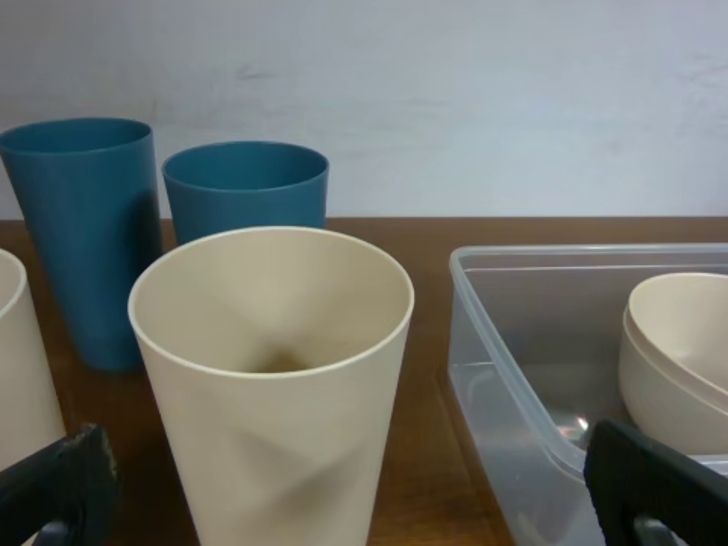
Q: I need to know which of the point at (587, 428) and the point at (639, 226) is farther from the camera.
A: The point at (639, 226)
Q: How far from the camera would you say the point at (354, 184) is?
A: 63.2 centimeters
Q: distance from camera to the point at (487, 481)?
A: 30.0 centimeters
